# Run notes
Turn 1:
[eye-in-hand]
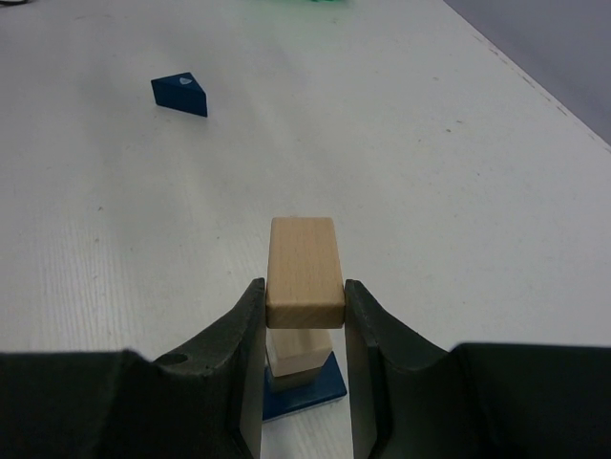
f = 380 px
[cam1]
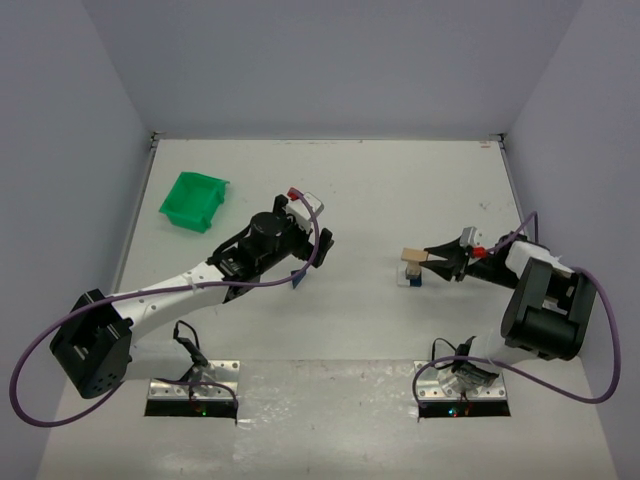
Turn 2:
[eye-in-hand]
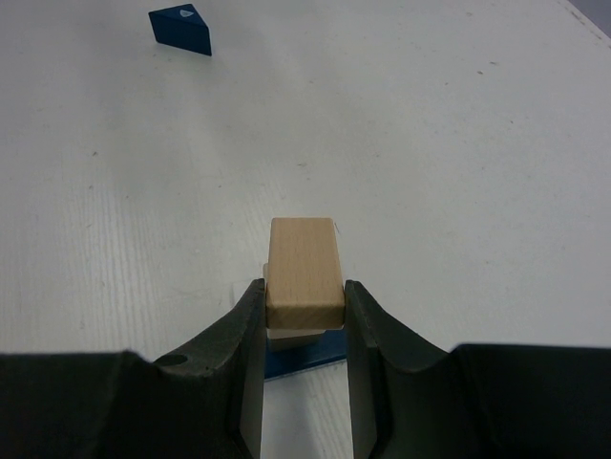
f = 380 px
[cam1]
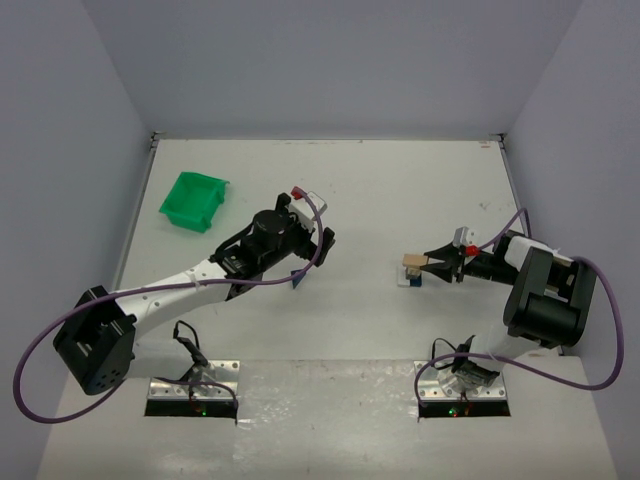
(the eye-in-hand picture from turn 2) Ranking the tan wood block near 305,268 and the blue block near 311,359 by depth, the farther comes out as the blue block.
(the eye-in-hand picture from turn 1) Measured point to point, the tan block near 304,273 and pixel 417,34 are 0.57 m apart.
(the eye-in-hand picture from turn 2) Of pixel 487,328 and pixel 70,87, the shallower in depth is pixel 487,328.
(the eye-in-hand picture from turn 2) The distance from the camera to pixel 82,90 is 0.31 m.
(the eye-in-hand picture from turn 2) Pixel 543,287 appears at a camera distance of 0.27 m.
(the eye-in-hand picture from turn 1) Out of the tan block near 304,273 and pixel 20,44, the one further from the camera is pixel 20,44.
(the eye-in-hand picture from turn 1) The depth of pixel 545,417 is 0.03 m.
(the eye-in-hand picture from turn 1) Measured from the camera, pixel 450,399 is 0.04 m away.
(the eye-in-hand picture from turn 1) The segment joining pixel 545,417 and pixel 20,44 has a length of 0.57 m.
